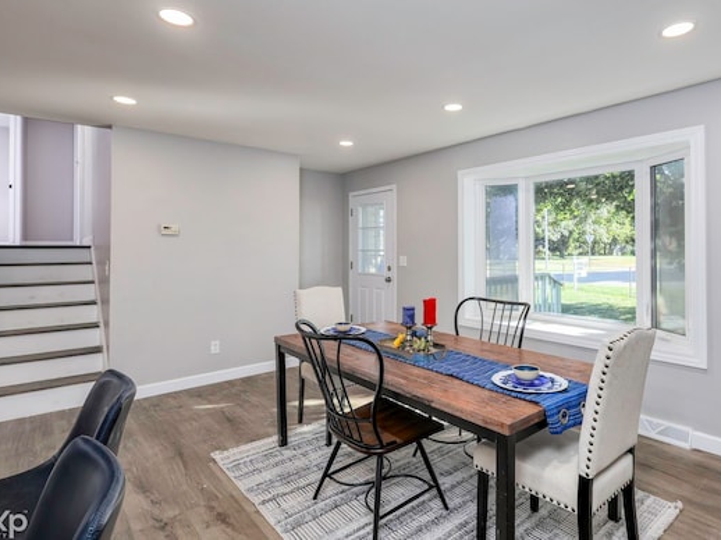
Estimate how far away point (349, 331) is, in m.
2.877
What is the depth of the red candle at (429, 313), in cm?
242.8
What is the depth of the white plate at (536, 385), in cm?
185.5
